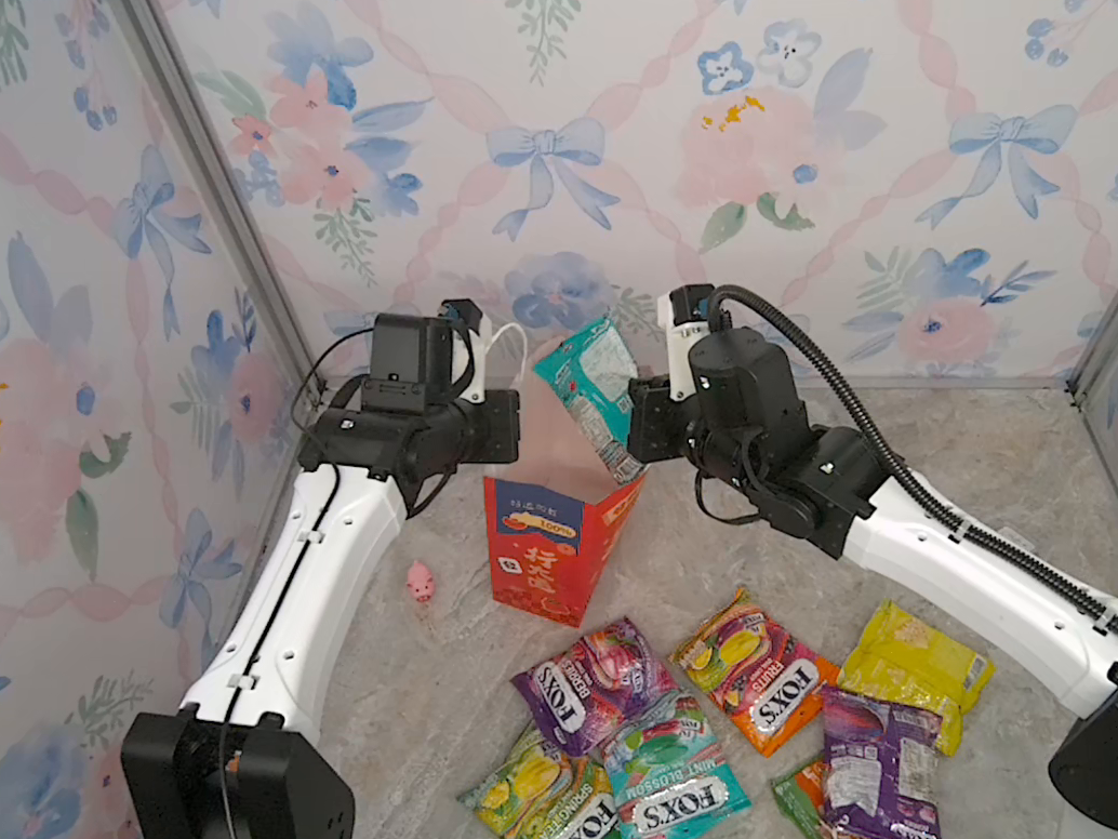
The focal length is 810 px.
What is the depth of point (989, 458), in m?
1.148
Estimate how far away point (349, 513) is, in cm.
51.7
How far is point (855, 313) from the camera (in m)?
1.180
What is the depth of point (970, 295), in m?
1.154
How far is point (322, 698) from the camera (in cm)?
47.5
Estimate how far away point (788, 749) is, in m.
0.882
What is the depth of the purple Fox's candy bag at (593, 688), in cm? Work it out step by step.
Edge pixels: (569, 647), (617, 728)
True size ~ 10.4 cm
Size in pixels = sqrt((617 - 569)**2 + (728 - 647)**2) = 94 px
Depth = focal length * true size / size in pixels = 810 * 10.4 / 94 = 89.6 cm
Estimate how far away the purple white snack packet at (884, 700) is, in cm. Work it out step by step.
Edge pixels: (824, 684), (943, 715)
True size ~ 13.0 cm
Size in pixels = sqrt((943 - 824)**2 + (715 - 684)**2) = 123 px
Depth = focal length * true size / size in pixels = 810 * 13.0 / 123 = 85.6 cm
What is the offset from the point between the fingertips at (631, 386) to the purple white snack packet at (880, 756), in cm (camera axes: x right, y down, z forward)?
25.6, 37.6, 7.3
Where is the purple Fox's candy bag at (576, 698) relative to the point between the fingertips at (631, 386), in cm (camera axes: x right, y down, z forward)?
-6.2, 32.6, 10.4
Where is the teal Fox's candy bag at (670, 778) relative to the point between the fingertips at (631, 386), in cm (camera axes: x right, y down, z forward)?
3.8, 39.5, 6.2
